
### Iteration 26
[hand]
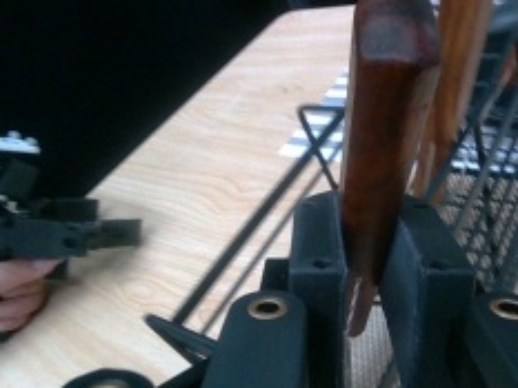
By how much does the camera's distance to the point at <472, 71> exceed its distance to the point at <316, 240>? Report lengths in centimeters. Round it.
4

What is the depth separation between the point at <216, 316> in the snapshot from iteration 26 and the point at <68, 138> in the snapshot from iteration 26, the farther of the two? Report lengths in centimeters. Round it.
80

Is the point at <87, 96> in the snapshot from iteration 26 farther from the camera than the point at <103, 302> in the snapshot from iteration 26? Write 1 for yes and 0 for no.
1


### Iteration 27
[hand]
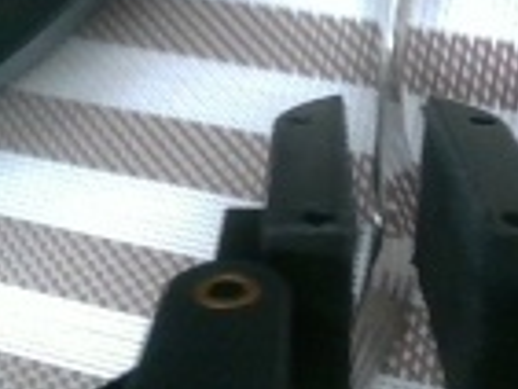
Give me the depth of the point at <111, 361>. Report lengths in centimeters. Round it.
14


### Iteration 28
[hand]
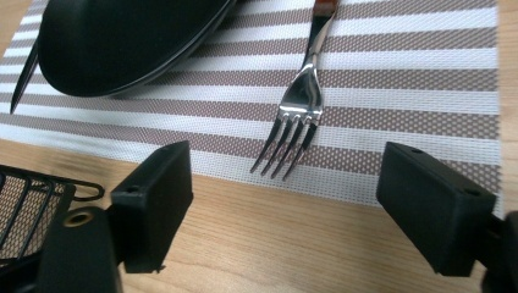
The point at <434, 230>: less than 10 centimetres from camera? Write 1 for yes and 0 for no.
1

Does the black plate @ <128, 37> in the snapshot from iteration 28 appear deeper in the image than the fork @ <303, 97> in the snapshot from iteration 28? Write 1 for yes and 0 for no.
1

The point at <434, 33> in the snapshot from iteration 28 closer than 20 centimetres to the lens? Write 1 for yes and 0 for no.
1

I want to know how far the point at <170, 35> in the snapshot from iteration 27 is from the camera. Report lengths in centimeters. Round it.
14

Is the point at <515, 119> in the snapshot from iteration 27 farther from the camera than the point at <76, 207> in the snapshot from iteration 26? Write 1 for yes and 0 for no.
0

